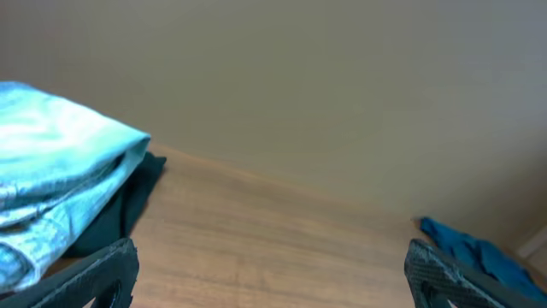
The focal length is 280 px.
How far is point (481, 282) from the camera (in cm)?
6.4
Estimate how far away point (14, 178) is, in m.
0.275
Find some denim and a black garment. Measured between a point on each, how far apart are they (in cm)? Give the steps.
Denim: pixel (73, 152), depth ≈ 34.6 cm
Black garment: pixel (111, 226), depth ≈ 32.3 cm
Gap across the image ≈ 10.7 cm
Depth gap = 34.6 - 32.3 = 2.3 cm
Straight-line distance = √(gap across the image² + depth gap²) = √(10.7² + 2.3²) = 10.9 cm
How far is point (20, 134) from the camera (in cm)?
33.5
